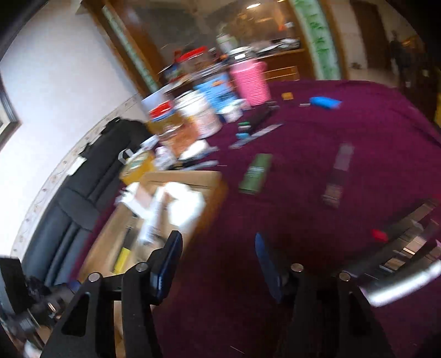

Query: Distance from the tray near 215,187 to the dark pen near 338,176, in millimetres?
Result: Looks like 178 mm.
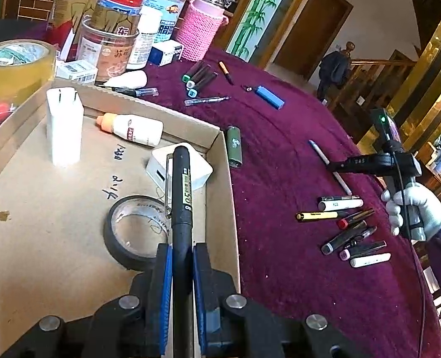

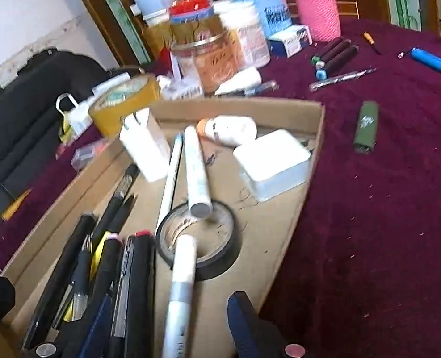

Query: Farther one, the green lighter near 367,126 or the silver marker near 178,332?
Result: The green lighter is farther.
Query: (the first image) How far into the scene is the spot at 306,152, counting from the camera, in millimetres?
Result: The depth is 252 mm.
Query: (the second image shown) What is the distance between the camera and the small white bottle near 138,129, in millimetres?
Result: The camera is 247 mm from the small white bottle near 138,129.
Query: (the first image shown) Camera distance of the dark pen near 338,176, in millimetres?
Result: That's 196 mm.
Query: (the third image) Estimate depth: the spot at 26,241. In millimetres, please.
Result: Approximately 200 mm.
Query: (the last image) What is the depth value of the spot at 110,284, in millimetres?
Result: The spot at 110,284 sits about 174 mm away.
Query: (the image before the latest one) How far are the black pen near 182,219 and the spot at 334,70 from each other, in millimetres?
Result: Just about 3416 mm.
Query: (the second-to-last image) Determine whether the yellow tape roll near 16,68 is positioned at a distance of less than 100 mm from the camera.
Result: no
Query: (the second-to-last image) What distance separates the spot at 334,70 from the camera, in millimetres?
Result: 2872 mm from the camera.
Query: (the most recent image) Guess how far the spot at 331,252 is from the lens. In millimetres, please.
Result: Looks like 168 mm.
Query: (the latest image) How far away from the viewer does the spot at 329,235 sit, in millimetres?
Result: It's roughly 178 mm from the lens.
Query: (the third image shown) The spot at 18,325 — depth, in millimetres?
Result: It's roughly 172 mm from the lens.
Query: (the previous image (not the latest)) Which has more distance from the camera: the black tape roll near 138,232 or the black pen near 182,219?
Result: I'd go with the black tape roll.
